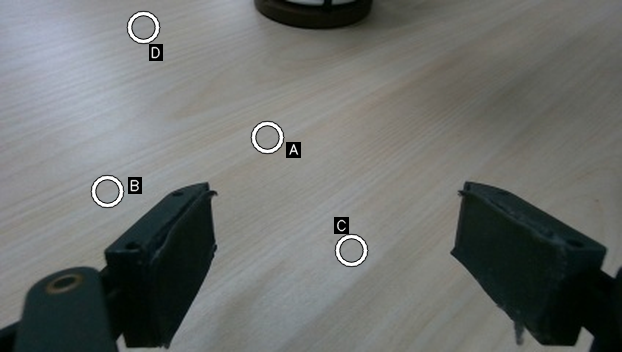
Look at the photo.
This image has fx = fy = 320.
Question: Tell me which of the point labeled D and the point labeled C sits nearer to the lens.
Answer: The point labeled C

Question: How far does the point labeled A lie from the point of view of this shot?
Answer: ~17.6 cm

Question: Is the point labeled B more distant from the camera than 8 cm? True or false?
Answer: True

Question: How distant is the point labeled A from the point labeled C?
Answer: ~7.9 cm

